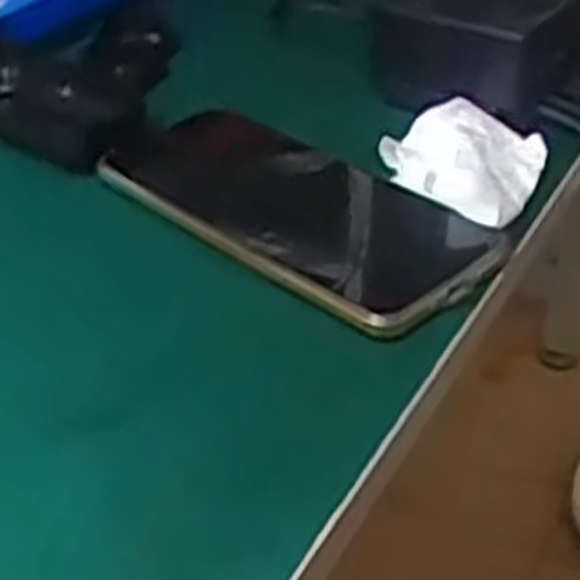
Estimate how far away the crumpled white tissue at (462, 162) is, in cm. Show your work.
Edges: (383, 135), (526, 203)
Actual span parallel to the image plane ≈ 6.4 cm
Span in pixels = √((526 - 383)² + (203 - 135)²) = 158 px
Focal length ≈ 1090 px
Depth = focal length · actual span / span in pixels = 1090 · 6.4 / 158 = 44.2 cm
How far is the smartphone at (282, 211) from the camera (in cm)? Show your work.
Edges: (123, 143), (466, 297)
Actual span parallel to the image plane ≈ 14.9 cm
Span in pixels = √((466 - 123)² + (297 - 143)²) = 376 px
Depth = focal length · actual span / span in pixels = 1090 · 14.9 / 376 = 43.2 cm
